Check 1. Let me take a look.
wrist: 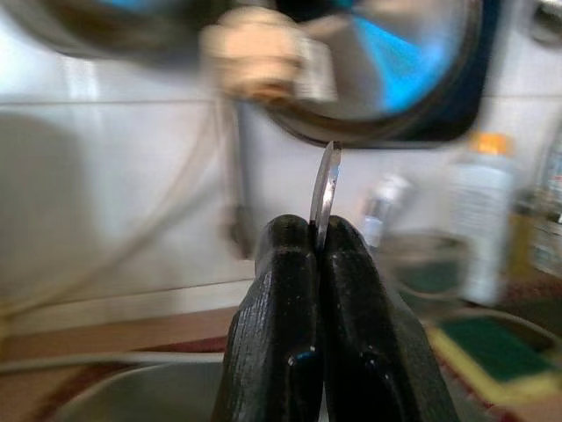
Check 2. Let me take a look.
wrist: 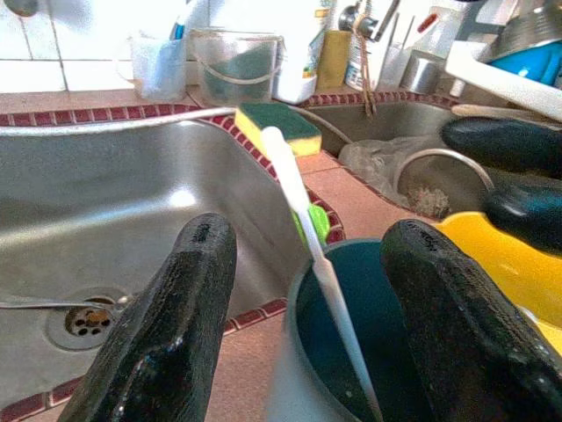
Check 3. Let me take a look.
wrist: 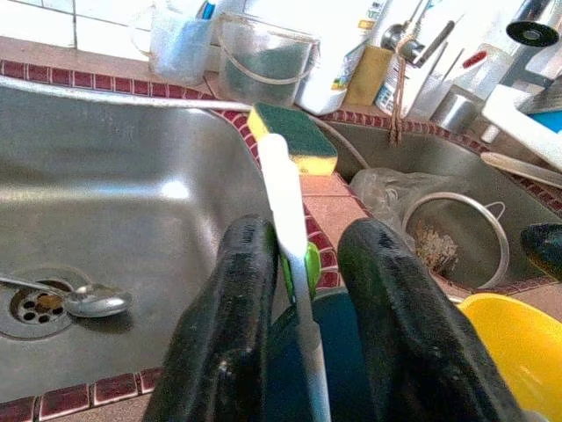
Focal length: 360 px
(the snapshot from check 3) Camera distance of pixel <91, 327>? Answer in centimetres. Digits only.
34
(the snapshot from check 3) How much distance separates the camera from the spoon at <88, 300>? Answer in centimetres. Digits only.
34
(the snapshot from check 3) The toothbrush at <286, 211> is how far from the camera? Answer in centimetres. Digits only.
9
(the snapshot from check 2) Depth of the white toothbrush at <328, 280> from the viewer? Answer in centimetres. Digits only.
14
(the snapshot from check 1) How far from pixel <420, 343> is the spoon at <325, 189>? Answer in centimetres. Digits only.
4
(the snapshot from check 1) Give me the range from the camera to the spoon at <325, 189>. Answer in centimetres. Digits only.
8
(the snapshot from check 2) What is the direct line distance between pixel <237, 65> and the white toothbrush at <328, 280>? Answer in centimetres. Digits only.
37
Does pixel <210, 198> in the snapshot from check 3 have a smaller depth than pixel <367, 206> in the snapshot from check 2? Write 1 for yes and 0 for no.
0
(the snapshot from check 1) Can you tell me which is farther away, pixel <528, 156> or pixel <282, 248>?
pixel <528, 156>
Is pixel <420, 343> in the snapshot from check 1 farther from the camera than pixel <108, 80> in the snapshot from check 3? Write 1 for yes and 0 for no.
0
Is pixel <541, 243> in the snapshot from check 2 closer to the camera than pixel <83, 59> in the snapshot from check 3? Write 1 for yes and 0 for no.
1
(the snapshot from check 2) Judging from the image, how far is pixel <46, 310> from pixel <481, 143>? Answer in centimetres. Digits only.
43
